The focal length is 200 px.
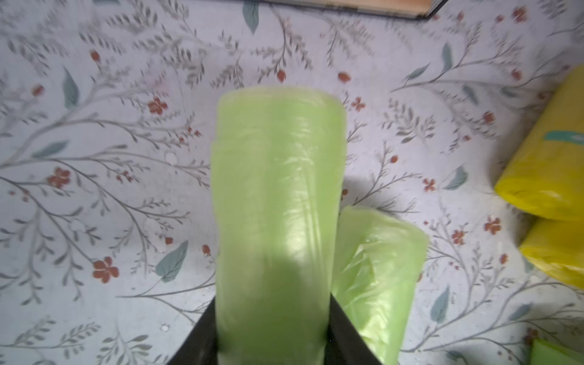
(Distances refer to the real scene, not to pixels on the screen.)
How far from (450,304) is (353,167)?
133 mm

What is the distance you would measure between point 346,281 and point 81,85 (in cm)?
24.3

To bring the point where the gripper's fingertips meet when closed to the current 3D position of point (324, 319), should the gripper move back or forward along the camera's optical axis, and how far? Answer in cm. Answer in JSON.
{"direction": "back", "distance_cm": 2.5}

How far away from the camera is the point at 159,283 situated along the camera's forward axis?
155 mm

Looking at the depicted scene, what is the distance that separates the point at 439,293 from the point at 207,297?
7.44 inches

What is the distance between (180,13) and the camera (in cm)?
17.2

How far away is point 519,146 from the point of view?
0.184 m

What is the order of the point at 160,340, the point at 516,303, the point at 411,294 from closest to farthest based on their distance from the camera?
the point at 411,294
the point at 160,340
the point at 516,303

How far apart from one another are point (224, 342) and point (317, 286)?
3.5 centimetres

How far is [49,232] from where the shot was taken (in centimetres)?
15.3

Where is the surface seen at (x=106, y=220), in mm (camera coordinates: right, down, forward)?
(-131, 29, 156)

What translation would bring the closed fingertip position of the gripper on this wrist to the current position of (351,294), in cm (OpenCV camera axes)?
(4.6, 1.7, 3.3)

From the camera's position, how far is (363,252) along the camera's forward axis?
0.433ft

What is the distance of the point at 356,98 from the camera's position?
0.178 m

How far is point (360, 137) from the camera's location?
0.575ft

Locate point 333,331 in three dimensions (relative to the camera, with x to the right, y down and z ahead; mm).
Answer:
(19, 48, 70)

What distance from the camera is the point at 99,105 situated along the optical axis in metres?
0.162

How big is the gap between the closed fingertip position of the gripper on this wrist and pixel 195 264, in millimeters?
90

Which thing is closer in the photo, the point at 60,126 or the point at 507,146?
the point at 60,126

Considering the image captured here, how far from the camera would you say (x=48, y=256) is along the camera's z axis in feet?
0.498

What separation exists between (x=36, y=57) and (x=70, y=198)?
0.362 feet

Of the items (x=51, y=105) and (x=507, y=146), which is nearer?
(x=51, y=105)

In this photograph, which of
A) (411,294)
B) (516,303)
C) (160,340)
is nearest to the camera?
(411,294)

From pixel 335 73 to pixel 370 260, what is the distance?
144 mm

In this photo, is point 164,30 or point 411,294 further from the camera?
point 164,30

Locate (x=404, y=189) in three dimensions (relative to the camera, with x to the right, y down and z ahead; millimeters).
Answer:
(109, 7, 174)

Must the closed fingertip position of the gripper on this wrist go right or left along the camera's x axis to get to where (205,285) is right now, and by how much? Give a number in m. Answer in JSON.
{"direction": "left", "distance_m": 0.056}
